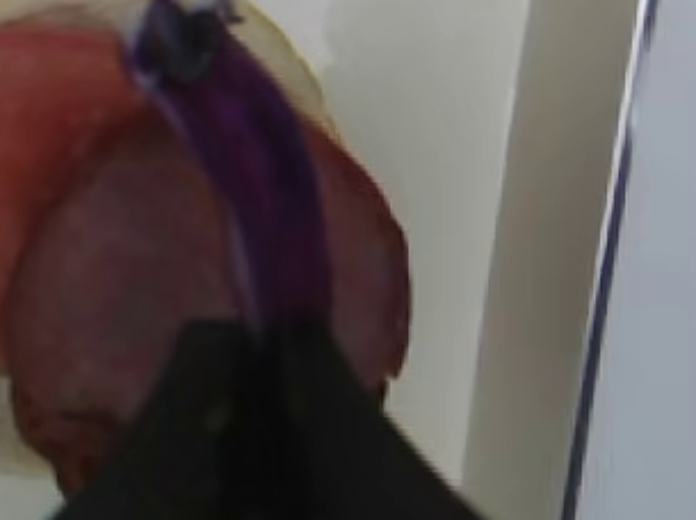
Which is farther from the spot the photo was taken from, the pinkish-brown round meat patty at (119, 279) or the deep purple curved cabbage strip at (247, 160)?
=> pinkish-brown round meat patty
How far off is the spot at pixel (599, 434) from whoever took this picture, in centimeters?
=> 23.5
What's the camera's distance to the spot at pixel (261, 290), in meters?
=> 0.125
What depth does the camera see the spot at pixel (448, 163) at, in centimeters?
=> 20.5
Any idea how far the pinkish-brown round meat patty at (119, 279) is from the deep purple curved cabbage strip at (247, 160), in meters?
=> 0.046
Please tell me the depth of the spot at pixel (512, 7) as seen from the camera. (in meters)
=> 0.199
